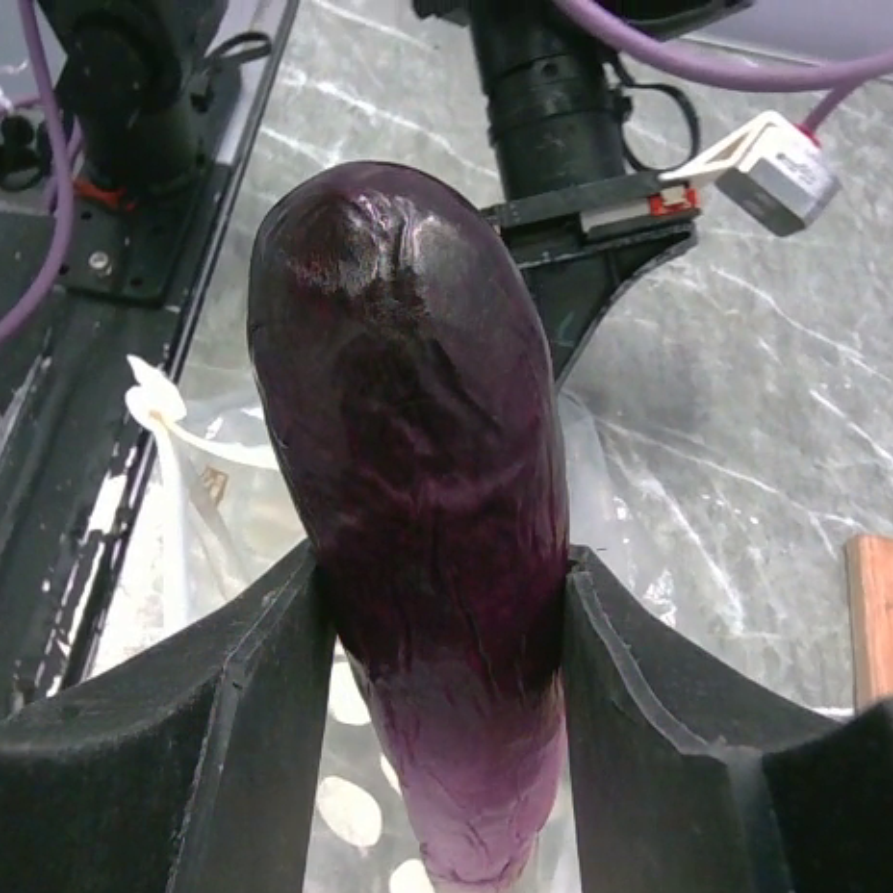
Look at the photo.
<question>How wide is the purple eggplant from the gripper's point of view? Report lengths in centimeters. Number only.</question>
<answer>4</answer>
